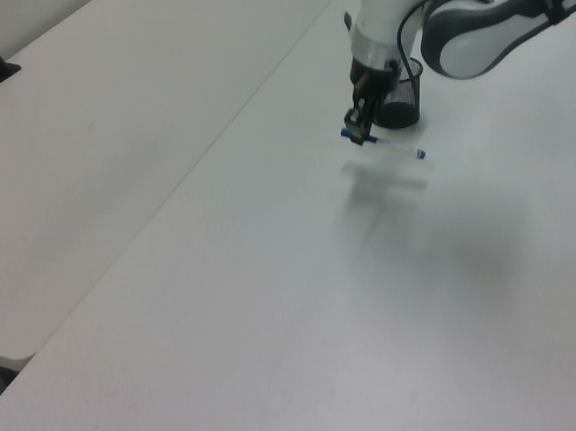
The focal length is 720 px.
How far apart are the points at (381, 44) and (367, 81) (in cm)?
7.7
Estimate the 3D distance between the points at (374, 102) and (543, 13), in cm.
30.7
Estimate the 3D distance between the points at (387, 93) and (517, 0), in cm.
26.4
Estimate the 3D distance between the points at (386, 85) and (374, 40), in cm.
8.8
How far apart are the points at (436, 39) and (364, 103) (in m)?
0.208
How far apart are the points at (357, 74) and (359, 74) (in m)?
0.003
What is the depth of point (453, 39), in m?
0.857
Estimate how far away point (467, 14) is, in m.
0.858
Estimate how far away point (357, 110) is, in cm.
105.5
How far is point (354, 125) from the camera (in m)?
1.053
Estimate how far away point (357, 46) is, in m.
0.991
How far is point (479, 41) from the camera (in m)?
0.855
